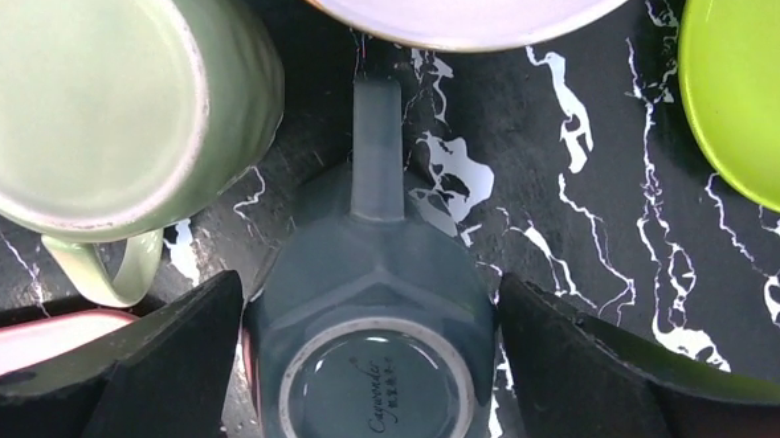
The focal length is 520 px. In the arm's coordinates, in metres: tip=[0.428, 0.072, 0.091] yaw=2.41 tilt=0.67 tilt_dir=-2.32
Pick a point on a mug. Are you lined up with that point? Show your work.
Mug: at (114, 85)
Spot straight below the gripper: (368, 283)
Offset right in the picture ≈ -0.061 m
Offset up in the picture ≈ 0.056 m
Picture right, in the arm's axes = (cos(yaw), sin(yaw)) = (cos(2.41), sin(2.41)) = (-0.744, 0.668)
Picture up, in the arm's axes = (-sin(yaw), cos(yaw)) = (-0.668, -0.744)
Move = offset right × picture right + offset up × picture up = -0.061 × (-0.744, 0.668) + 0.056 × (-0.668, -0.744) = (0.008, -0.082) m
Target = tip + move = (0.428, 0.072) + (0.008, -0.082) = (0.436, -0.010) m
Length of the move = √(0.008² + (-0.082)²) = 0.082 m
Lined up (within 0.02 m)? 0.082 ≥ 0.02, so no
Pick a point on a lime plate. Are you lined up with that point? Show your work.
Lime plate: at (735, 45)
Spot straight below the gripper: (368, 283)
Offset right in the picture ≈ 0.148 m
Offset up in the picture ≈ 0.074 m
Picture right, in the arm's axes = (cos(yaw), sin(yaw)) = (cos(2.41), sin(2.41)) = (-0.744, 0.668)
Picture up, in the arm's axes = (-sin(yaw), cos(yaw)) = (-0.668, -0.744)
Move = offset right × picture right + offset up × picture up = 0.148 × (-0.744, 0.668) + 0.074 × (-0.668, -0.744) = (-0.160, 0.044) m
Target = tip + move = (0.428, 0.072) + (-0.160, 0.044) = (0.268, 0.116) m
Length of the move = √((-0.160)² + 0.044²) = 0.166 m
Lined up (within 0.02 m)? 0.166 ≥ 0.02, so no
